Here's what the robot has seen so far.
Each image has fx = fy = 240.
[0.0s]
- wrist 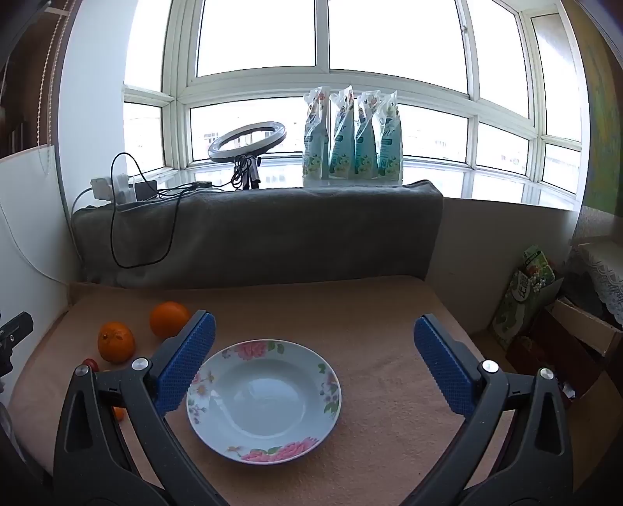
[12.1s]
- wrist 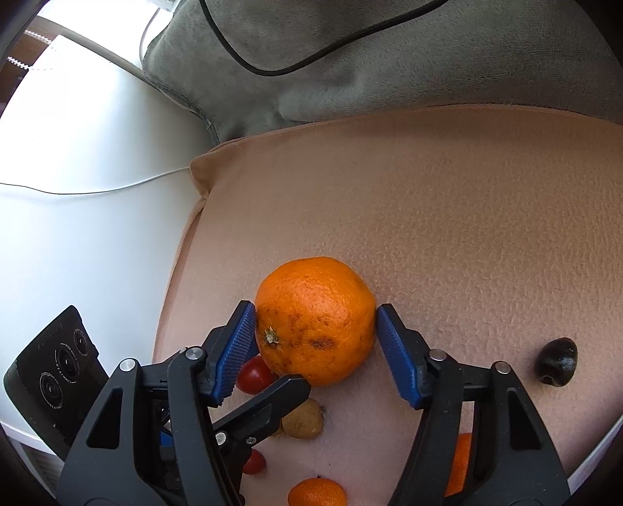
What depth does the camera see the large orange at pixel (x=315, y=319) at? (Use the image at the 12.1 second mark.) 0.105 meters.
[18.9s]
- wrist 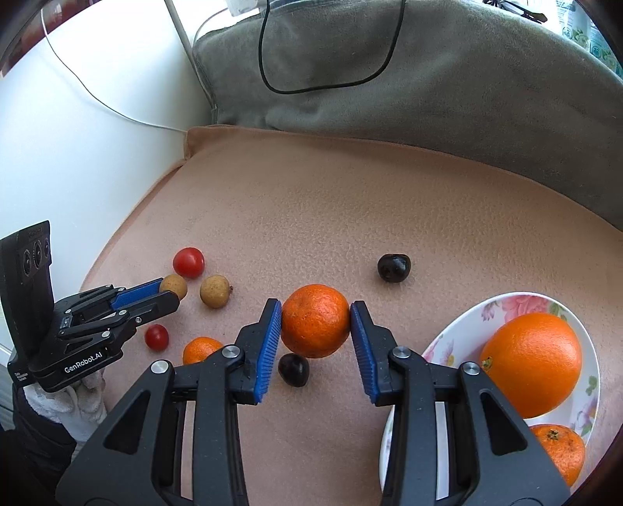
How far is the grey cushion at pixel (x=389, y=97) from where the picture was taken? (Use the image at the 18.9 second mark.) 0.197 meters.
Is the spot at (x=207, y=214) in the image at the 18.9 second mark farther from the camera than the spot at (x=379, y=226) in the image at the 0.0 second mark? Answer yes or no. No.
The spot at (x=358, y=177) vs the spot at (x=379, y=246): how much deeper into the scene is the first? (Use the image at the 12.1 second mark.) 0.025 meters.
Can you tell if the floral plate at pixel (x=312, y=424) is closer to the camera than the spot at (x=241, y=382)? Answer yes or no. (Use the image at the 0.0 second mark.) Yes.
